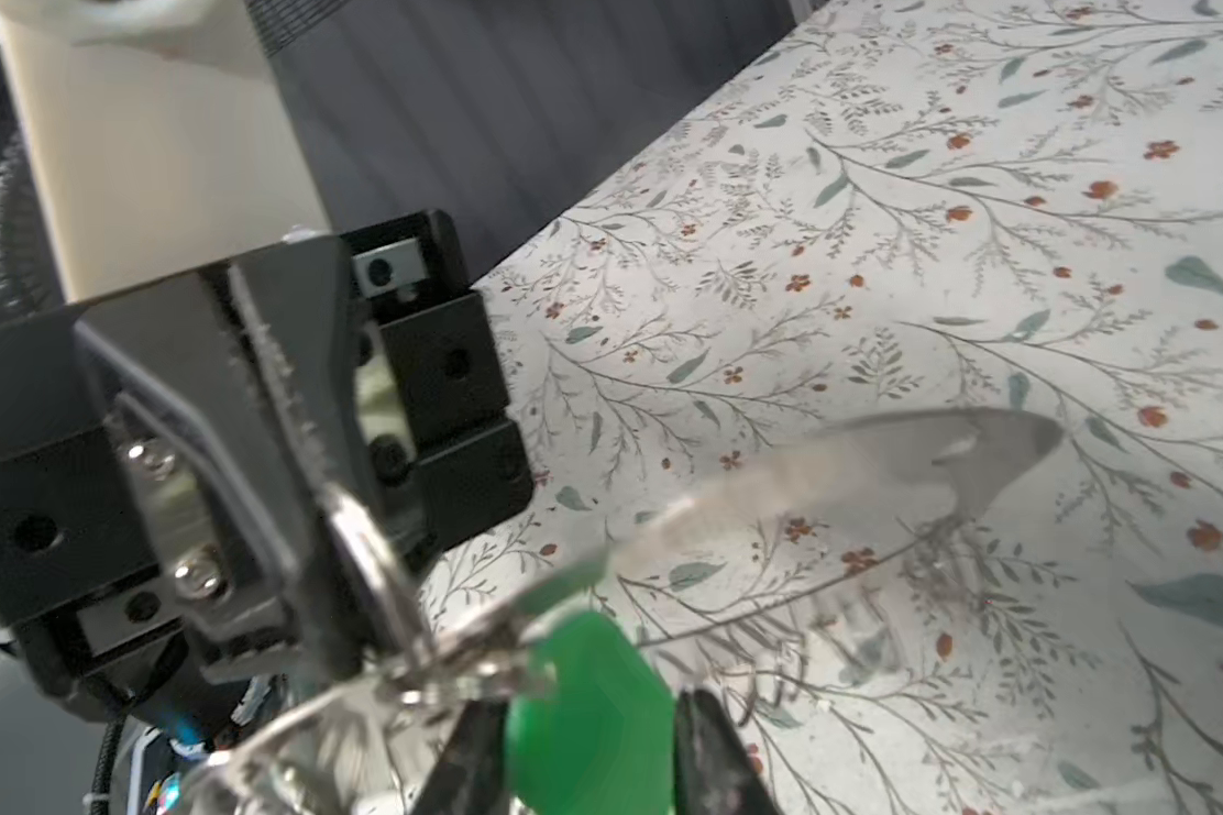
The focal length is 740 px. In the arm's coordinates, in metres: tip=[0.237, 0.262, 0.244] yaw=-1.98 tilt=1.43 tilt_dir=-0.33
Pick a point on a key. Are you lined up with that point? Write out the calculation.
Key: pixel (591, 764)
Spot straight below the gripper: (585, 727)
Gap right in the picture: about 0.001 m
Gap up in the picture: about -0.005 m
Picture right, in the arm's axes = (cos(yaw), sin(yaw)) = (cos(-1.98), sin(-1.98)) = (-0.398, -0.917)
Picture up, in the arm's axes = (-sin(yaw), cos(yaw)) = (0.917, -0.398)
Move = gap right * picture right + gap up * picture up = 0.001 * (-0.398, -0.917) + (-0.005) * (0.917, -0.398) = (-0.005, 0.001) m
New position = tip + move = (0.237, 0.262) + (-0.005, 0.001) = (0.232, 0.263) m
Length of the move = sqrt((-0.005)^2 + 0.001^2) = 0.005 m
Lined up (within 0.02 m)? 0.005 < 0.02, so yes
